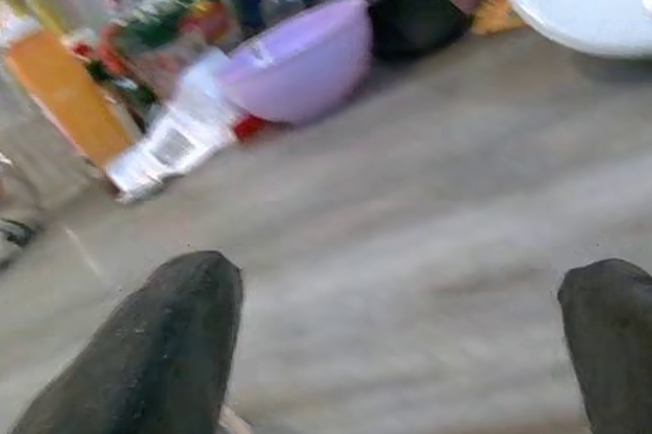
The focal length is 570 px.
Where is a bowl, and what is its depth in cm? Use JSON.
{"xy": [300, 69], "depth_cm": 42.7}
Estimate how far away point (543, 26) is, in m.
0.286
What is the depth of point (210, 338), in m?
0.082
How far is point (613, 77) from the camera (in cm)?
30.0
